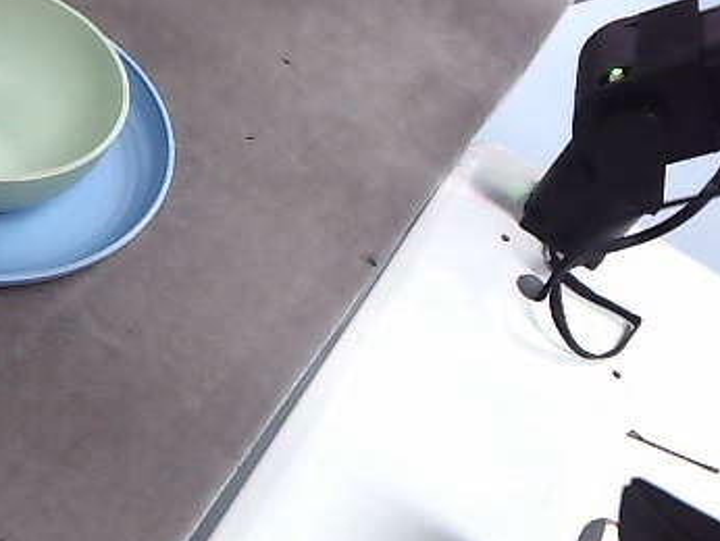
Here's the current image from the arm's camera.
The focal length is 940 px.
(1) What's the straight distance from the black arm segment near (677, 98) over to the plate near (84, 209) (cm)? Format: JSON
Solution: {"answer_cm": 30.4}
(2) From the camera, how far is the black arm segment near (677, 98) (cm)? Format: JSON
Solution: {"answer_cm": 48.9}
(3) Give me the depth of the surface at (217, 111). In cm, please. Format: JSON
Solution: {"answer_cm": 57.2}
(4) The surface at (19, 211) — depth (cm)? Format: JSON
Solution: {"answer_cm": 46.6}
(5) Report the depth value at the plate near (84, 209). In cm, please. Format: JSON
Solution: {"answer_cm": 47.9}
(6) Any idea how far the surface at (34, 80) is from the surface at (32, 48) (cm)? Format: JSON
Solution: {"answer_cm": 1.6}
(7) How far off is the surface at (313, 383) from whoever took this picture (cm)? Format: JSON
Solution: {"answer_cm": 48.3}
